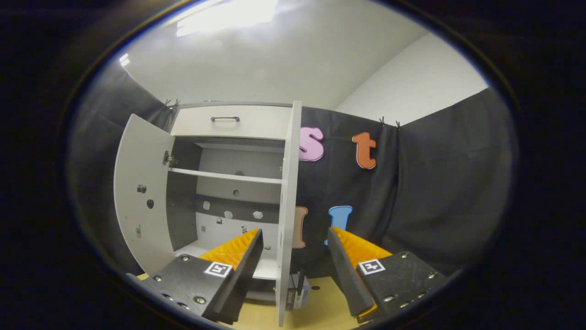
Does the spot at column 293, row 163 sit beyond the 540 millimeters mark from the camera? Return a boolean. false
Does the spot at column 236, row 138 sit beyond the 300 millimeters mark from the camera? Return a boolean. true
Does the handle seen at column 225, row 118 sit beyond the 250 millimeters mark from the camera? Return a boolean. true
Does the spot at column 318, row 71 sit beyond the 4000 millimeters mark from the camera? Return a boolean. false
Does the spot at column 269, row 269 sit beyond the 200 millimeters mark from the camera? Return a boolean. true
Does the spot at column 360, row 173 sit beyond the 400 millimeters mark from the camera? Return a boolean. true
